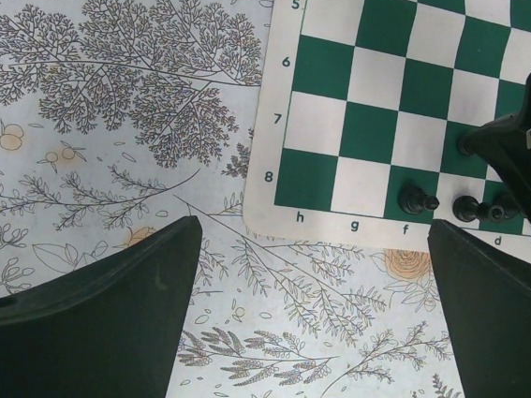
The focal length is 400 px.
In this wrist-cam shot, is the black pawn at column 415, row 201 on the left or the right side of the fingers? Answer in a sentence. -> Compared with the jaws, the black pawn at column 415, row 201 is off to the right.
In this wrist-cam shot, is the board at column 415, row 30 on the left or the right side of the fingers? Answer in a sentence. -> Compared with the jaws, the board is off to the right.
What advance is still needed to bring the fingertips level with the board? Answer in a sentence. -> Along where the gripper points, the separation between its tips and the board is 6.8 in.
Along the line the hand is pointing, how far ahead of the fingertips does the black pawn at column 415, row 201 lie? Answer in a sentence. -> The axial distance from the jaws to the black pawn at column 415, row 201 is 3.1 in.
